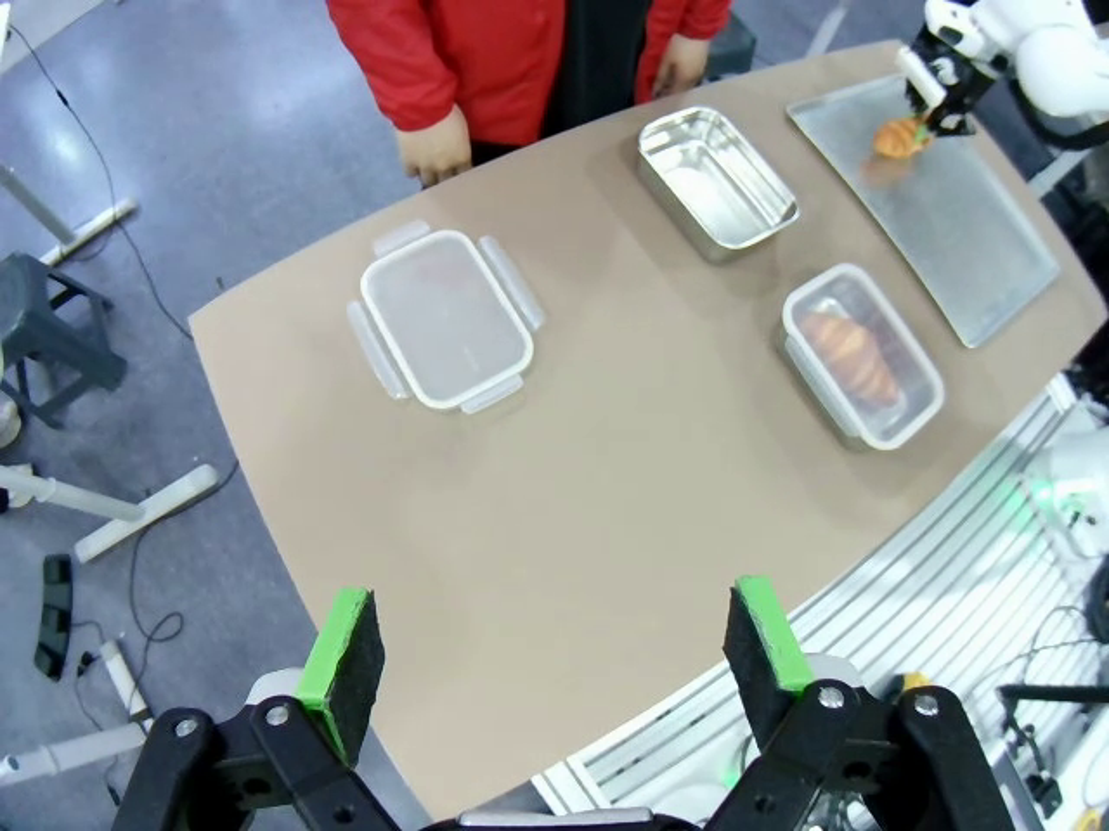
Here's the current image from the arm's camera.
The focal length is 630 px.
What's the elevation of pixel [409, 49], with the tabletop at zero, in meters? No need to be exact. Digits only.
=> 0.17
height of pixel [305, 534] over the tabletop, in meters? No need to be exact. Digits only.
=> 0.00
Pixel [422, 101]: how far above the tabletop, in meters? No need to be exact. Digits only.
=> 0.11
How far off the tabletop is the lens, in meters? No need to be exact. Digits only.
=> 0.59
